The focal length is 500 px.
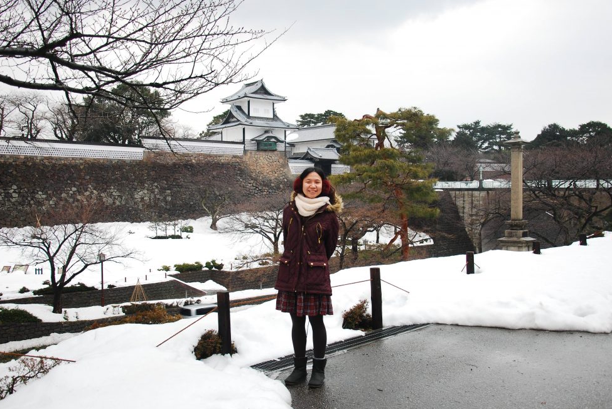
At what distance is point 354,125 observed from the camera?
1840 cm

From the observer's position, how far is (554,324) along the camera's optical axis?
485 centimetres

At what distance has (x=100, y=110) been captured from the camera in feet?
17.3

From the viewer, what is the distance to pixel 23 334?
44.3 feet

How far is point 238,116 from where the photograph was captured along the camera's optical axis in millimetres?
32714

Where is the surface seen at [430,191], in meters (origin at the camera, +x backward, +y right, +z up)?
(-18.77, 4.72, 0.51)

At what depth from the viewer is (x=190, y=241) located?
23.0 m

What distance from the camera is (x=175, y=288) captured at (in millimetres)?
18801

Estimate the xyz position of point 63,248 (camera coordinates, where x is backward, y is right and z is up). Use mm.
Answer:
(-19029, -9292, -1698)

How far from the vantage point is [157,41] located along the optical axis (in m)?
4.12

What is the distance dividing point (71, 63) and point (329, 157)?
1125 inches

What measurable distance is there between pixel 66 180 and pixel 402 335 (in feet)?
73.5

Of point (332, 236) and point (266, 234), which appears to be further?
point (266, 234)

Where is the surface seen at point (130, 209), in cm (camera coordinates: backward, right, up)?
(-2491, -879, -27)

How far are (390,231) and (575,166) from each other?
28.1ft

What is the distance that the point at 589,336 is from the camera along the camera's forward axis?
4.63 m

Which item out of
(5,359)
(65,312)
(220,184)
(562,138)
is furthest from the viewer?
(562,138)

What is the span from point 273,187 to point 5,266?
15.7m

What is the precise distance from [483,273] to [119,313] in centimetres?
1225

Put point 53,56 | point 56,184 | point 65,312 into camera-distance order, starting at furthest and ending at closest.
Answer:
point 56,184, point 65,312, point 53,56

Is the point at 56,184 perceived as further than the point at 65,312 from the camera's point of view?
Yes

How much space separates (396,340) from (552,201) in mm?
20037
